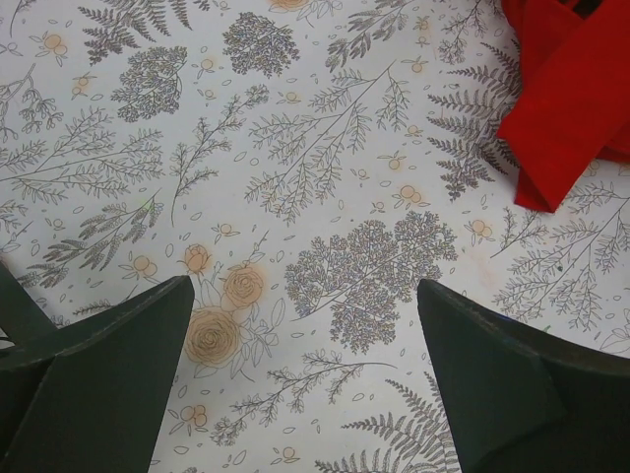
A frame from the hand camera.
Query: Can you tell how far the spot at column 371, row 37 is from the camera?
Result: Roughly 12.6 inches.
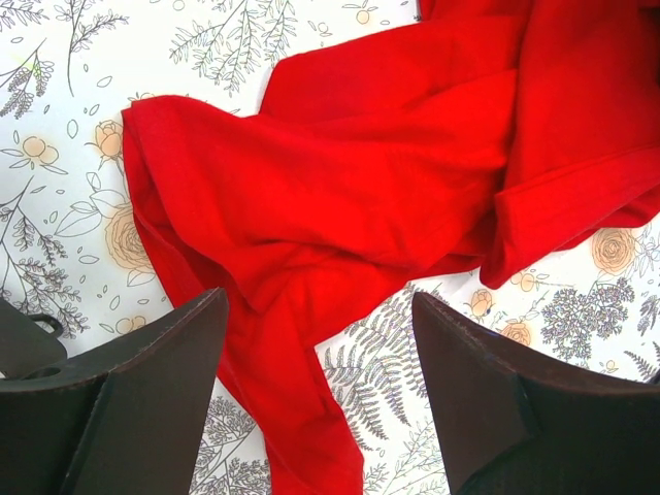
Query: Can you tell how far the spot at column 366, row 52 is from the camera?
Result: Roughly 9.1 inches.
